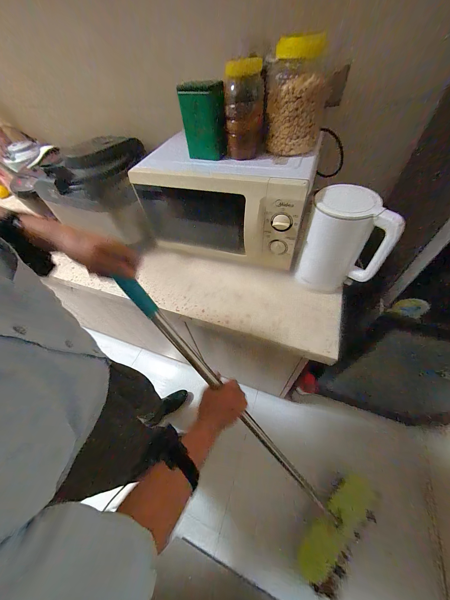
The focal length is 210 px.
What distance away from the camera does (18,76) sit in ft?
2.38

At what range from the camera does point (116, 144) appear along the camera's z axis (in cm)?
75.7

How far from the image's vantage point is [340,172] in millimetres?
753

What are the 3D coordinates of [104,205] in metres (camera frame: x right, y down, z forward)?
(-0.371, -0.290, 0.641)

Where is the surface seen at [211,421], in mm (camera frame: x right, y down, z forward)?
(-29, 254, 433)

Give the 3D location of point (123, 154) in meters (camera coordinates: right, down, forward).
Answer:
(-0.365, -0.522, 0.744)

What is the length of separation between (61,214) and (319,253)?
31.66 inches

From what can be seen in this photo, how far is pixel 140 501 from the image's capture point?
0.31 meters

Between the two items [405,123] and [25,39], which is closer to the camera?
[405,123]

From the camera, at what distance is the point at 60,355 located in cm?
26.8

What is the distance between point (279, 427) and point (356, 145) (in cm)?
124.6

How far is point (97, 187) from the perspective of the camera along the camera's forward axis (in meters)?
0.65

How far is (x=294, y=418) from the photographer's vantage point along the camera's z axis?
42.75 inches

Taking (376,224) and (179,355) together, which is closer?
(376,224)

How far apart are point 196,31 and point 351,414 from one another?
1419 millimetres

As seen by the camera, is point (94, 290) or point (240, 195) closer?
point (240, 195)

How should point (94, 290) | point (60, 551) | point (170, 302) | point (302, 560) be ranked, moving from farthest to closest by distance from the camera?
point (302, 560)
point (94, 290)
point (170, 302)
point (60, 551)

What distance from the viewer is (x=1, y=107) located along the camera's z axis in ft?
2.72

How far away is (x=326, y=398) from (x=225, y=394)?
2.961 feet

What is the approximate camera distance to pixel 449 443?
0.81 m

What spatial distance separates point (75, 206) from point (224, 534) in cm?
136.0

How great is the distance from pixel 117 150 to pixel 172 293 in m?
0.58

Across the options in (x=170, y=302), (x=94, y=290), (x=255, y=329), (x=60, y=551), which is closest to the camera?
(x=60, y=551)
